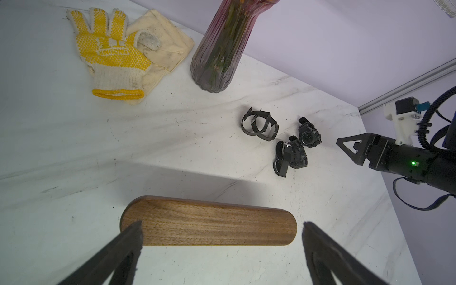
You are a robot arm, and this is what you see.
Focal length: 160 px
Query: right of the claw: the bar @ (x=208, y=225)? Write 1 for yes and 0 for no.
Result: 0
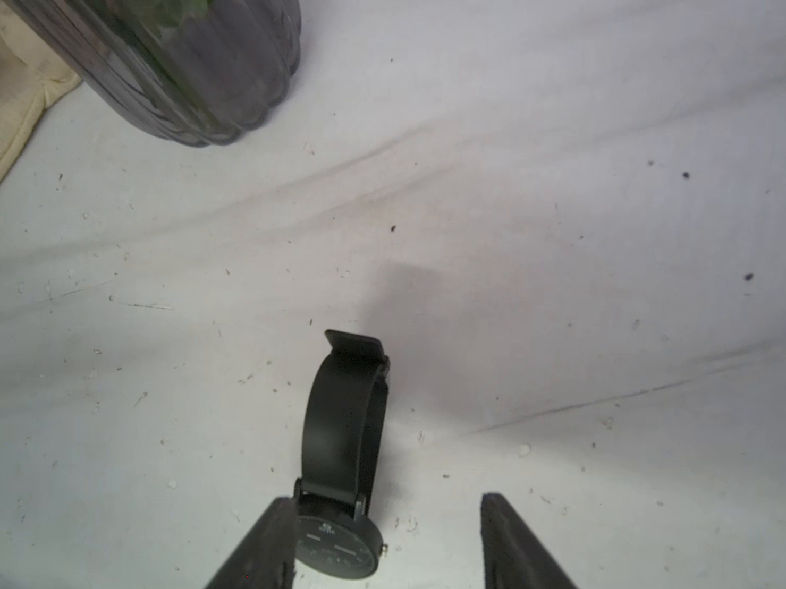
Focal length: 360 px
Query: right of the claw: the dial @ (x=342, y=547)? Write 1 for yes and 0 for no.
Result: 0
